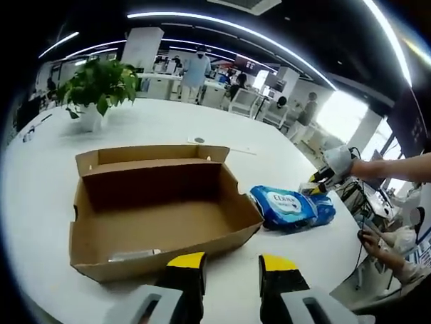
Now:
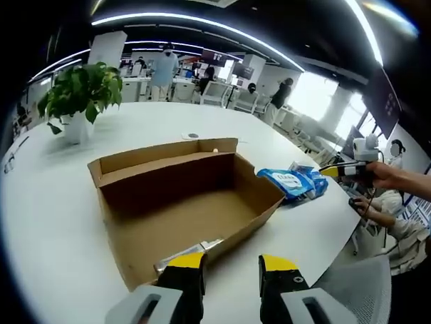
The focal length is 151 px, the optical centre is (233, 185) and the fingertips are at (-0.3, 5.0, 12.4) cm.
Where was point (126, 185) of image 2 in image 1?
[109, 178]
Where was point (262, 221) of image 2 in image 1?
[236, 243]
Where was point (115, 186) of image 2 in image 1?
[97, 178]
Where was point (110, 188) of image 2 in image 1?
[92, 178]
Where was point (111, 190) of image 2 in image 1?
[93, 181]
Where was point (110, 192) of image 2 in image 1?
[92, 183]
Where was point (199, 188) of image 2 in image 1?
[180, 194]
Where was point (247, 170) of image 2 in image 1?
[230, 184]
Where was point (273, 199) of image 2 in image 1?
[251, 220]
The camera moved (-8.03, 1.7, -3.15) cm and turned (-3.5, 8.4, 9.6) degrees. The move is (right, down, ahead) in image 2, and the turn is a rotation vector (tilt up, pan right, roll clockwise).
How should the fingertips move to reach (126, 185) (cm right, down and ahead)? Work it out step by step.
Same point in image 1: (109, 178)
Lens distortion: too large to triangulate
Depth by eye ≈ 19.2 cm
Right of the camera ≈ -16.7 cm
Down from the camera ≈ 0.0 cm
Offset = (right, down, depth) - fingertips = (-16.7, 0.0, 19.2) - (-0.3, 5.0, 12.4) = (-16.4, -5.0, 6.8) cm
Between the fingers? no
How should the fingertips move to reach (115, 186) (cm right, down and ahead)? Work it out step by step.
Same point in image 1: (97, 178)
Lens distortion: too large to triangulate
Depth by eye ≈ 17.6 cm
Right of the camera ≈ -17.9 cm
Down from the camera ≈ 0.2 cm
Offset = (right, down, depth) - fingertips = (-17.9, 0.2, 17.6) - (-0.3, 5.0, 12.4) = (-17.6, -4.8, 5.2) cm
Between the fingers? no
